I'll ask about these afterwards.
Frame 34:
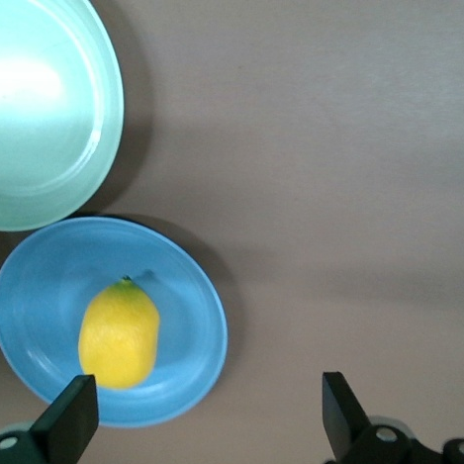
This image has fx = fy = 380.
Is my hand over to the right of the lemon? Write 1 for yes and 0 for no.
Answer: 1
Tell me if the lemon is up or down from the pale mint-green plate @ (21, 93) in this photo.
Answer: down
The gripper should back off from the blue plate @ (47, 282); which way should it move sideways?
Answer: right
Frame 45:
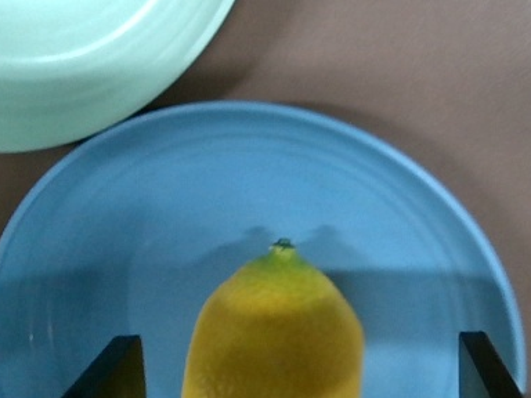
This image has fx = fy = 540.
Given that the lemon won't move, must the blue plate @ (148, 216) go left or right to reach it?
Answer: right
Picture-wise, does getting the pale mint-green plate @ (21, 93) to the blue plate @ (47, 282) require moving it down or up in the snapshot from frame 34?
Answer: down
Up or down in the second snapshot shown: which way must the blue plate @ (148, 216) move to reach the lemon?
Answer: down
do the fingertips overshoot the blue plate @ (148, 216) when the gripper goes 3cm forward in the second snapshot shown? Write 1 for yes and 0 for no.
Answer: 0
